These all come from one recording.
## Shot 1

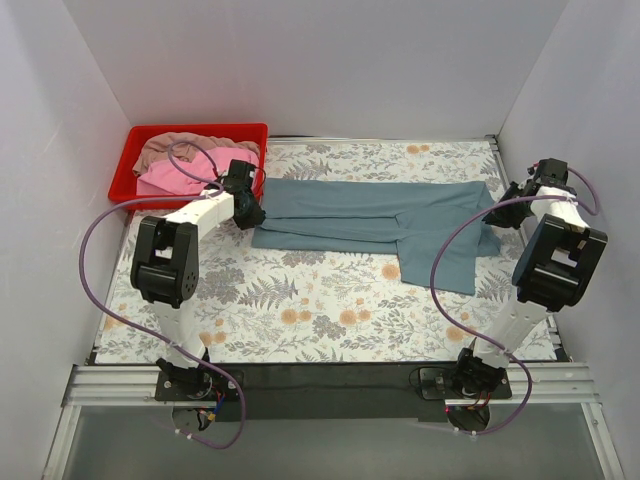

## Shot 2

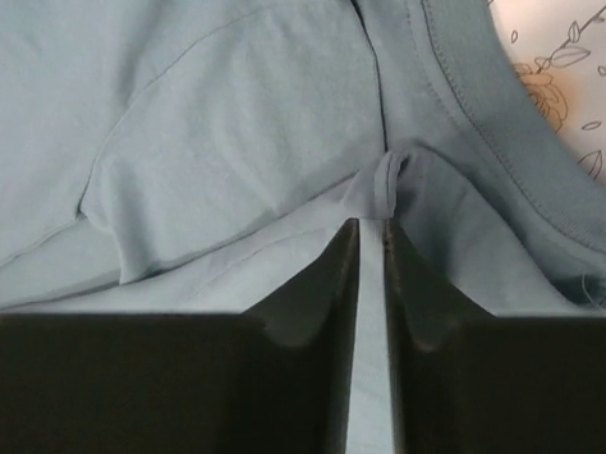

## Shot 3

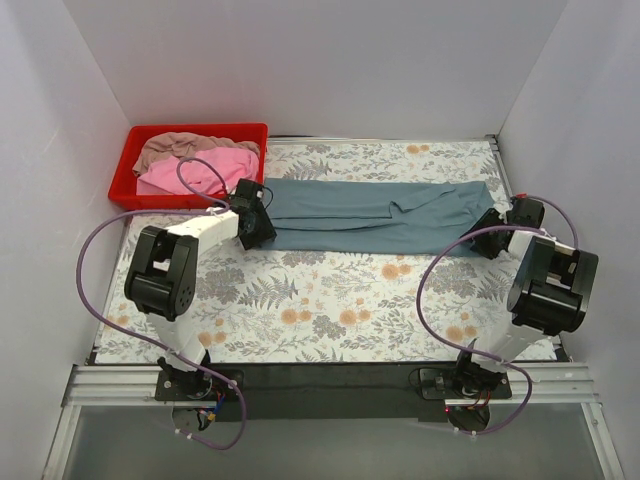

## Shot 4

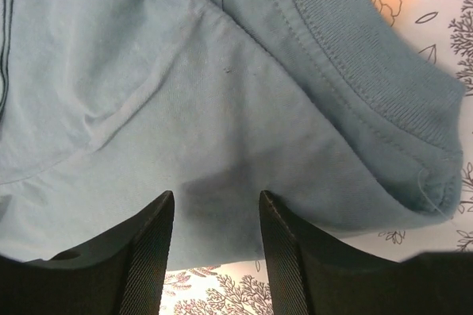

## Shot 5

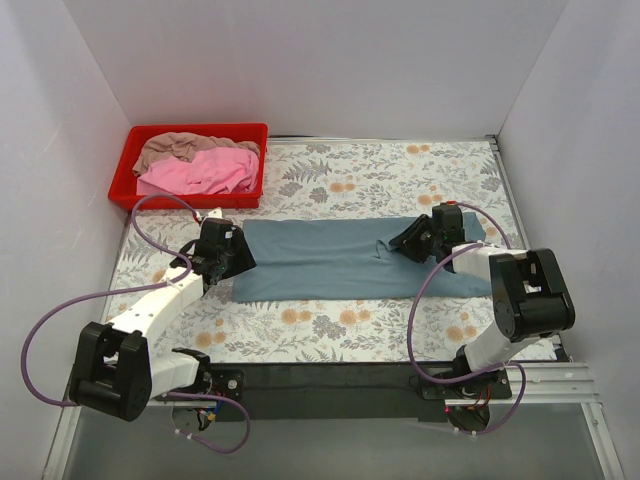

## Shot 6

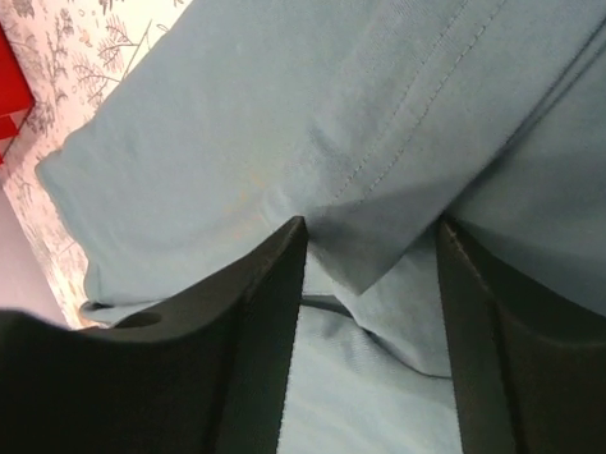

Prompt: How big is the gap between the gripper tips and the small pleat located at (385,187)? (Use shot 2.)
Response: 0.033 meters

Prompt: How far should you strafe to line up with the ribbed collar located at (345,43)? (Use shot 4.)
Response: right: 0.047 meters

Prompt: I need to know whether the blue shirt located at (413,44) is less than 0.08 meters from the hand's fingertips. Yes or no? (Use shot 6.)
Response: yes

